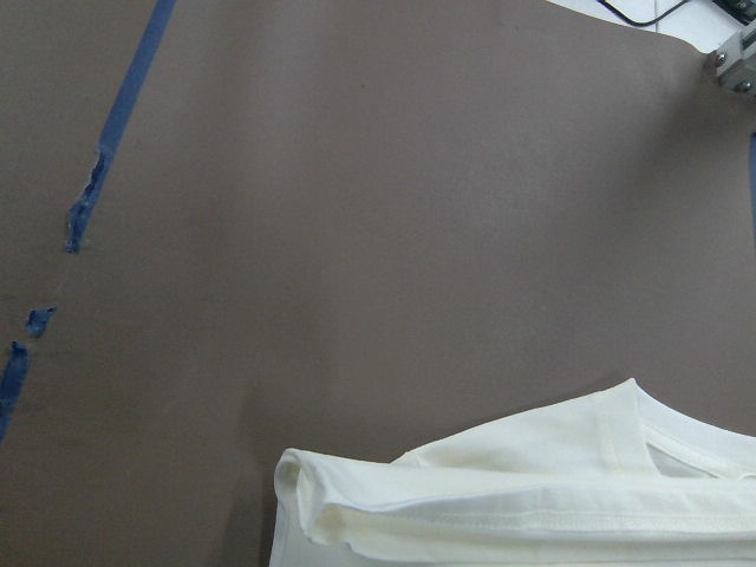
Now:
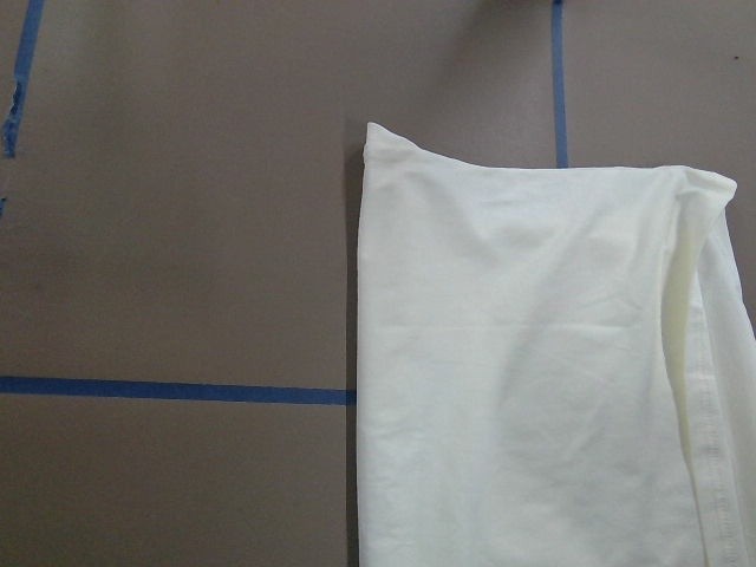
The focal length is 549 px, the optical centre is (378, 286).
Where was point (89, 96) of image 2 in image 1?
[188, 183]
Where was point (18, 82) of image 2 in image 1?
[101, 154]
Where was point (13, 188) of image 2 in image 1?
[67, 295]
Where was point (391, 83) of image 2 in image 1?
[562, 211]
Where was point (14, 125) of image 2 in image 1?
[86, 210]
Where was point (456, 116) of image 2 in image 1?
[640, 262]
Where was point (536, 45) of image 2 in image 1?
[733, 184]
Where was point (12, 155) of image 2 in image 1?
[75, 249]
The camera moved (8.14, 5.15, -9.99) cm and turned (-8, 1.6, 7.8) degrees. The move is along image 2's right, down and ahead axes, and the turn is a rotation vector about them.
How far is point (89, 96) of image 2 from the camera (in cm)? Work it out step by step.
In image 1: (188, 183)
Lens distortion: small
With the camera's turn undone = (188, 183) rotated by (8, -1.6, -7.8) degrees = (146, 129)
Shift in x = 146 - 89 = 57 px
Pixels from centre = 146 - 378 = -232 px
Depth = (focal length · move right - pixels from centre · move ahead) / shift = (549 · 8.14 - (-232) · (-9.99)) / 57 = (4468.86 - 2317.68) / 57 = 2151.18 / 57 = 37.7 cm
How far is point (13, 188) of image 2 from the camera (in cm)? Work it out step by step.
In image 1: (67, 295)
Lens distortion: small
With the camera's turn undone = (67, 295) rotated by (8, -1.6, -7.8) degrees = (45, 262)
Shift in y = 262 - 188 = 74 px
Pixels from centre = 262 - 286 = -24 px
Depth = (focal length · move down - pixels from centre · move ahead) / shift = (549 · 5.15 - (-24) · (-9.99)) / 74 = (2827.35 - 239.76) / 74 = 2587.59 / 74 = 35.0 cm
